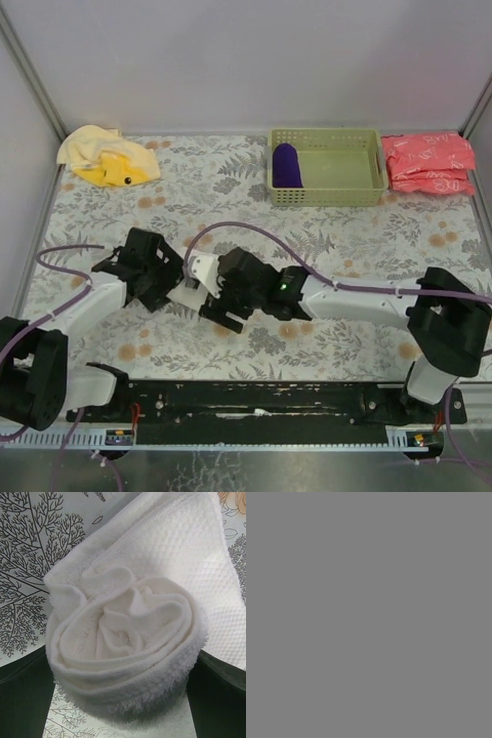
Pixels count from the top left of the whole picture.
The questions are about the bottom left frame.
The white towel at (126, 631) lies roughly 48 mm from the fingertips.
